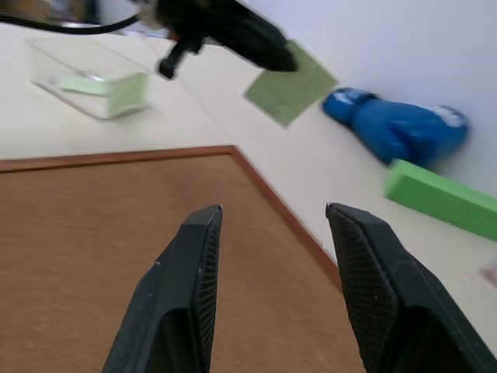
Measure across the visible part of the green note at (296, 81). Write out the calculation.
True span ≈ 6.4 cm
Endpoints: (268, 114), (315, 60)
Apparent span = √((315 − 268)² + (114 − 60)²) = 72 px
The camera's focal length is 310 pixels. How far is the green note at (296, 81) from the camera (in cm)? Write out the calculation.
Depth = focal length × true span / apparent span = 310 × 6.4 / 72 = 27.6 cm
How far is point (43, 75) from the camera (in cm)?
45.4
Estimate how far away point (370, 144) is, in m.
0.604
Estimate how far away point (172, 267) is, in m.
0.066
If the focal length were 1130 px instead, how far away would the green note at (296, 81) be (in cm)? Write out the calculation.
Depth = focal length × true span / apparent span = 1130 × 6.4 / 72 = 100.4 cm
